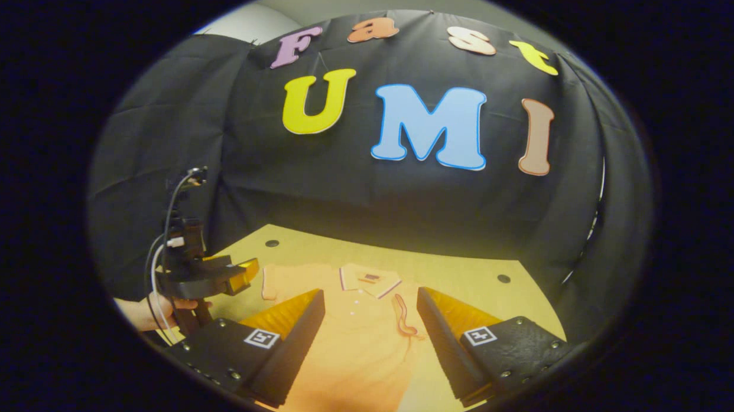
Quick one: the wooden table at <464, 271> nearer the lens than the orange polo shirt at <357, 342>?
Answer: no
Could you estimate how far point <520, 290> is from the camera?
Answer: Maybe 38.4 centimeters.
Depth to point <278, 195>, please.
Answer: Maybe 71.3 centimeters.
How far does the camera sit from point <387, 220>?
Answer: I'd say 63.9 centimeters.
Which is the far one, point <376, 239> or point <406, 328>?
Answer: Point <376, 239> is farther.
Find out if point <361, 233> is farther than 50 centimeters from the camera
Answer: yes
